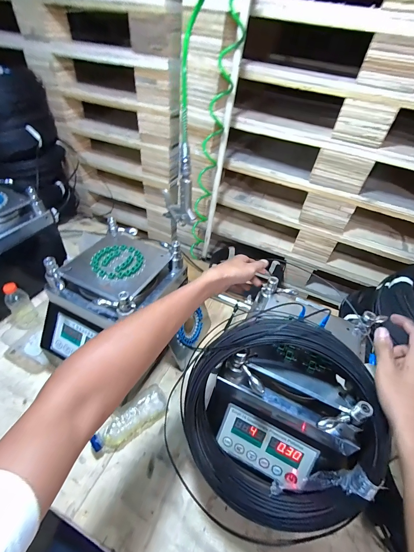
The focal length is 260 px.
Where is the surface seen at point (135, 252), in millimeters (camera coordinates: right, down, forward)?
(-156, -51, 579)

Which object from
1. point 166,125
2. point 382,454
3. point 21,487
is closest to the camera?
point 21,487

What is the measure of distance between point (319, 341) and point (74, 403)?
31.5 cm

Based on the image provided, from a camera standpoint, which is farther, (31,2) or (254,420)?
(31,2)

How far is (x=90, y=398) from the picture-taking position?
263mm

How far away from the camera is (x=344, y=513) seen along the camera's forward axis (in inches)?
14.72

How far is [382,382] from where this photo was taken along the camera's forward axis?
1.123 ft

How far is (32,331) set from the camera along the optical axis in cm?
73.3

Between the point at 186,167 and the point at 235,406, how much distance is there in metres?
0.452

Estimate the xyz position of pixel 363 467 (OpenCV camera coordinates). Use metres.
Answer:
(0.219, 0.267, 0.369)

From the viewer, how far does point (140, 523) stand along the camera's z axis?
46.8 cm

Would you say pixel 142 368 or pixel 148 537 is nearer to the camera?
pixel 142 368

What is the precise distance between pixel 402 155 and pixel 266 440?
27.83 inches

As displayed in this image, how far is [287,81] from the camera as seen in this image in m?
0.671

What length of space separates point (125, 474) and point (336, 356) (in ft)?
1.520

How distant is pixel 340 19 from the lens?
1.861ft

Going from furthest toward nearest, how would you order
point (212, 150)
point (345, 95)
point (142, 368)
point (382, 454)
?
1. point (212, 150)
2. point (345, 95)
3. point (382, 454)
4. point (142, 368)

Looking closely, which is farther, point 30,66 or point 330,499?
point 30,66

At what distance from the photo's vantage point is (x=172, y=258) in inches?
23.15

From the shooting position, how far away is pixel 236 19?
1.922 ft

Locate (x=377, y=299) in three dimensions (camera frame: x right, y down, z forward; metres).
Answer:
(0.435, 0.061, 0.677)

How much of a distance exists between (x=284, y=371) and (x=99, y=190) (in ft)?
3.738

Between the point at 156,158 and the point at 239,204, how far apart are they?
379mm
